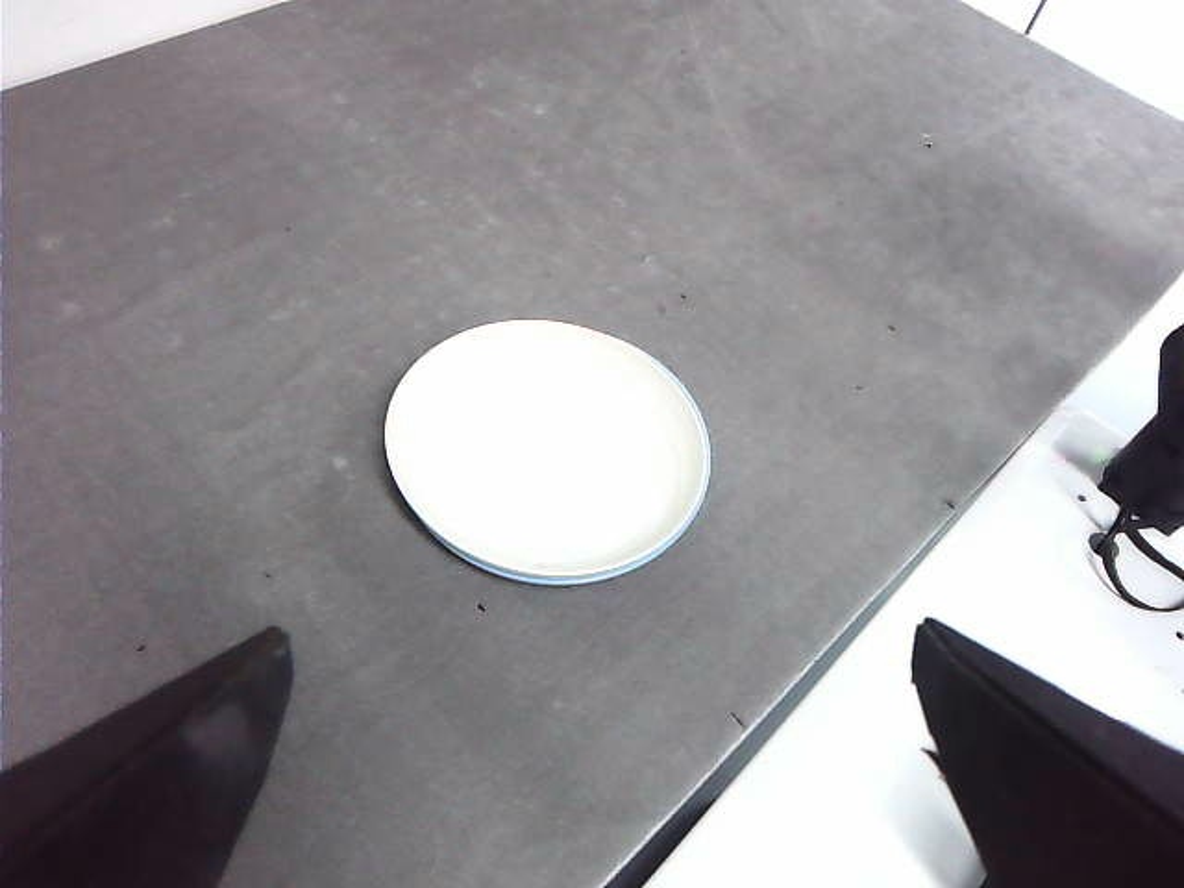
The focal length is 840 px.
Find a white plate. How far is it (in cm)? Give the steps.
Location: (546, 450)
Opposite edges: (385, 453), (711, 453)
Size in pixels = 711 - 385 = 326 px
Physical size ~ 21.1 cm
Distance = focal length * physical size / size in pixels = 840 * 21.1 / 326 = 54.4 cm
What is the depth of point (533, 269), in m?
0.658
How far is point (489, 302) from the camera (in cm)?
63.3
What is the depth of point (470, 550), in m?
0.499
